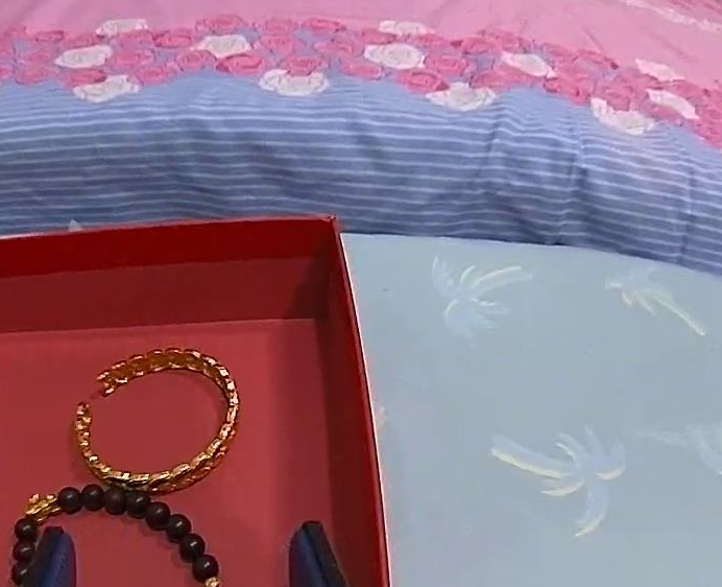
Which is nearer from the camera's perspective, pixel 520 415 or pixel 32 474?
pixel 32 474

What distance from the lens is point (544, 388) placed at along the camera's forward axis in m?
0.239

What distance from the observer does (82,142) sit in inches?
12.36

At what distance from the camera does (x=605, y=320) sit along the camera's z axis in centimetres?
27.1

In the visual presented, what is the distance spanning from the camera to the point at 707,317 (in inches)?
11.09

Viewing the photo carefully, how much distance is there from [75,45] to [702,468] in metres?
0.431

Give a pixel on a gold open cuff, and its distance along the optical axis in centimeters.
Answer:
(163, 425), 21.3 centimeters

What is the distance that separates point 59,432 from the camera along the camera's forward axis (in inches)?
8.10

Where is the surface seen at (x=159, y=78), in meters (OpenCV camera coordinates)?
(-0.109, -0.126, 0.346)

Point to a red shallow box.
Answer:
[350, 365]

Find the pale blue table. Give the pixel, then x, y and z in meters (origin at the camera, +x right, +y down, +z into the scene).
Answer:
[646, 519], at (0.103, 0.071, 0.200)

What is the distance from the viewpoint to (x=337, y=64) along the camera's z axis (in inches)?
14.40

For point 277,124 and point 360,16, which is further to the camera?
point 360,16

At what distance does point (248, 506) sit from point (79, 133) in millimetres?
224

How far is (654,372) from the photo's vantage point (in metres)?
0.251

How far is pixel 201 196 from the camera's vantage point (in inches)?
13.10

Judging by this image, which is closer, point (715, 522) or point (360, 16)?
point (715, 522)

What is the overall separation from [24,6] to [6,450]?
17.04 inches

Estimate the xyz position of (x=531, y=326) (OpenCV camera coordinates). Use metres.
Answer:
(0.072, 0.012, 0.263)

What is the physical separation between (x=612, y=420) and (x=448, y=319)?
3.05 inches
